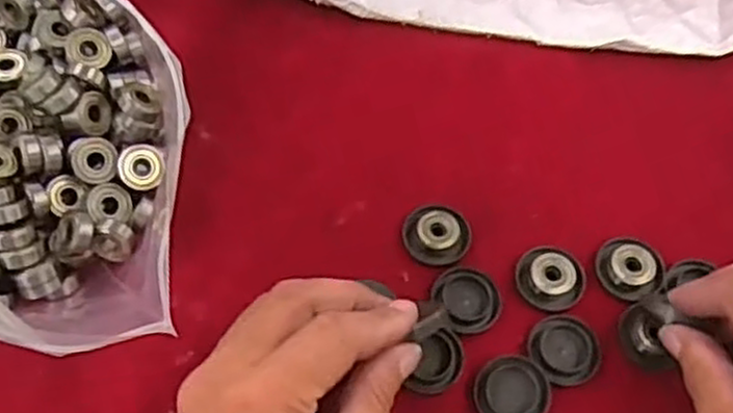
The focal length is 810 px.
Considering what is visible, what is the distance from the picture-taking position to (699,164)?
44.1cm

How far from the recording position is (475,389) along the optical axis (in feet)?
1.20

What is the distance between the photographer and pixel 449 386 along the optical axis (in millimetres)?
368

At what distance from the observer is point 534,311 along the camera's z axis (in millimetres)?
390

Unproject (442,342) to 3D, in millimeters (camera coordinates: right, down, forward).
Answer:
(35, 63, 373)

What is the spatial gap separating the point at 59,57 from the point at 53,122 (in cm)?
3.5

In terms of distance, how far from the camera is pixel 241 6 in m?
0.48

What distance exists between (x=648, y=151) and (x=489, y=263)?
4.72 inches

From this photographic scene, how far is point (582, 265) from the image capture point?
1.322 feet

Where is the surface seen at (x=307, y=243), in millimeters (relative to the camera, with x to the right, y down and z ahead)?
(-30, 19, 409)

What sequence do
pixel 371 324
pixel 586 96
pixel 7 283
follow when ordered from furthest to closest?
pixel 586 96 → pixel 7 283 → pixel 371 324

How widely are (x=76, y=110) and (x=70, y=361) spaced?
118mm

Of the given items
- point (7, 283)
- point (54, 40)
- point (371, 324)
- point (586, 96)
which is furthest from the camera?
point (586, 96)

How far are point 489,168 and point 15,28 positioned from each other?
0.851 ft

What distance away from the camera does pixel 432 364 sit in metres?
0.37

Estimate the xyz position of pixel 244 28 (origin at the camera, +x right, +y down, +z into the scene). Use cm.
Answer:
(-7.1, -10.4, 47.4)

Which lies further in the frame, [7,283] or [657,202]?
[657,202]

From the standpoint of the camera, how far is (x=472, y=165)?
1.407ft

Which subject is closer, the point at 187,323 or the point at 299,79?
the point at 187,323

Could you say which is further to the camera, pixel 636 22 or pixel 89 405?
pixel 636 22

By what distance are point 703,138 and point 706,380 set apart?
16.8cm

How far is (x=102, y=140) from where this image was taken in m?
0.39

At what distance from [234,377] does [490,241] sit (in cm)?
16.9
